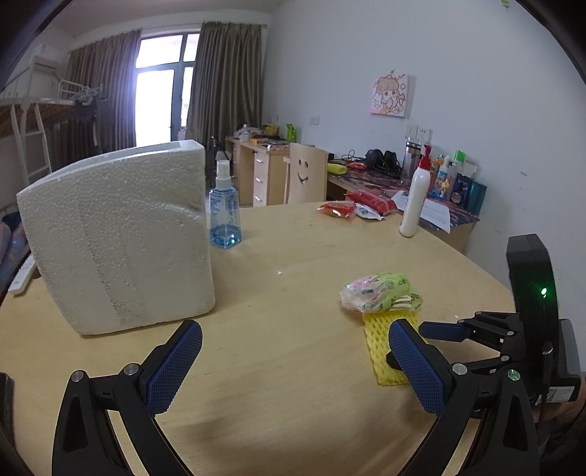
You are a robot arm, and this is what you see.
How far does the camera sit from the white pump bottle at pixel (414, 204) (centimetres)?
around 40.3 centimetres
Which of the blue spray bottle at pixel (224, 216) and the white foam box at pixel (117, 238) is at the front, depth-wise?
the white foam box
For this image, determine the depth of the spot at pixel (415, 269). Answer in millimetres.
around 326 millimetres
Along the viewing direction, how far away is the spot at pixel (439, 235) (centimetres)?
around 53.2 centimetres
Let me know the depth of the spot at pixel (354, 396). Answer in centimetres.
around 14.6 centimetres
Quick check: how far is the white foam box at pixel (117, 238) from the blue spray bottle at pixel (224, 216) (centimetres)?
around 18.5 centimetres
